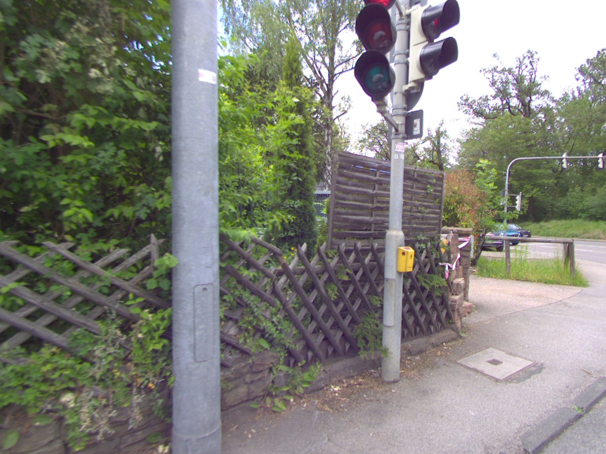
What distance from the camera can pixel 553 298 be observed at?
23.3 feet

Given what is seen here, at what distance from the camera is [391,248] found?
136 inches

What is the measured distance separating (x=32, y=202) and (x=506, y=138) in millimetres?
50361

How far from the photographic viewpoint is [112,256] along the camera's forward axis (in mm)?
2254

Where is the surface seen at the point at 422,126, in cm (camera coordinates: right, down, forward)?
(100, -81, 336)

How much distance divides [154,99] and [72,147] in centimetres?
56

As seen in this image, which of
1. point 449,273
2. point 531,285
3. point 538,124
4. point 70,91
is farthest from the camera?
point 538,124

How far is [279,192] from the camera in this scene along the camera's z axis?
4.49m

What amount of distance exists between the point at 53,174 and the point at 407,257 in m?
3.07

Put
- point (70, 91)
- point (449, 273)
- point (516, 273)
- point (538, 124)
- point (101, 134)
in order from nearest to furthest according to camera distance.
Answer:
point (70, 91), point (101, 134), point (449, 273), point (516, 273), point (538, 124)

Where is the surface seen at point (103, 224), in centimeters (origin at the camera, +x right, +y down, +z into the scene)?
(-125, -1, 263)

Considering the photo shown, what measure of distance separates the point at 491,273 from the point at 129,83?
367 inches

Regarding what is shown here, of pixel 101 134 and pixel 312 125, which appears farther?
pixel 312 125

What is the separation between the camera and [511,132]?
45.7 meters

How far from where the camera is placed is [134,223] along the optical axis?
2642mm

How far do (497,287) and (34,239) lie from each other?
778 centimetres

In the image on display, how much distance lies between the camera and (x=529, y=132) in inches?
1938

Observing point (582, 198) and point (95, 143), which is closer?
point (95, 143)

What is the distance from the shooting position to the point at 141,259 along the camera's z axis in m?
2.58

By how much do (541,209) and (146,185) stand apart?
200 ft

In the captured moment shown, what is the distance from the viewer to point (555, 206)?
46.8m

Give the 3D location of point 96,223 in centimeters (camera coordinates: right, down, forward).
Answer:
(-141, -2, 287)

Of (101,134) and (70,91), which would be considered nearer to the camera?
(70,91)
